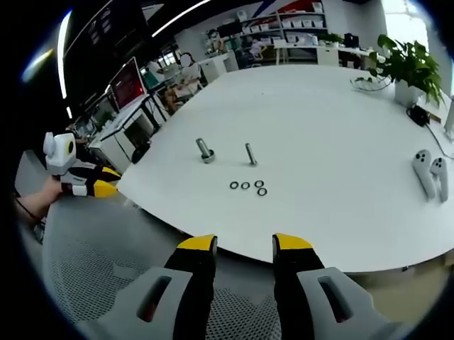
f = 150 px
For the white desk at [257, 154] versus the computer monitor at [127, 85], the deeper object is the computer monitor.
